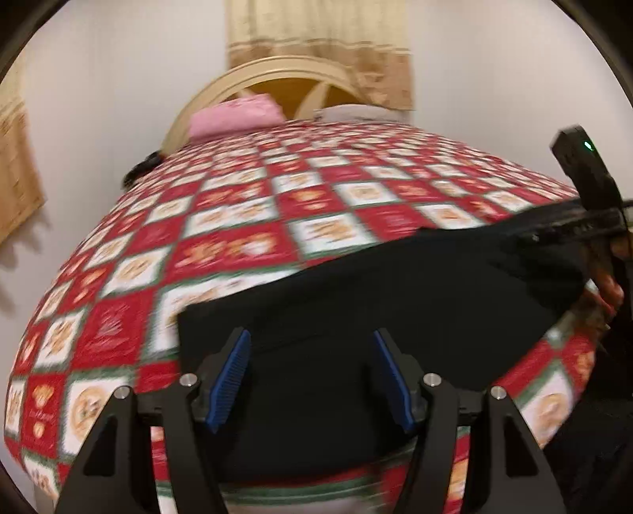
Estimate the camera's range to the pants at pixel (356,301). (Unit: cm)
Estimated at 17.4 cm.
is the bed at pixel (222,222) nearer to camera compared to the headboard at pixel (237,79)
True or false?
true
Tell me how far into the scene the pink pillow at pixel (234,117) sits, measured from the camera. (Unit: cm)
That's 112.3 cm.
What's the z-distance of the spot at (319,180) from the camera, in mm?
Roughly 410 mm from the viewpoint.
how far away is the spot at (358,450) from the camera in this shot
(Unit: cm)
Estimated at 9.5 cm.
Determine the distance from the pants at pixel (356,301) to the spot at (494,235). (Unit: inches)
I get 8.0 in.
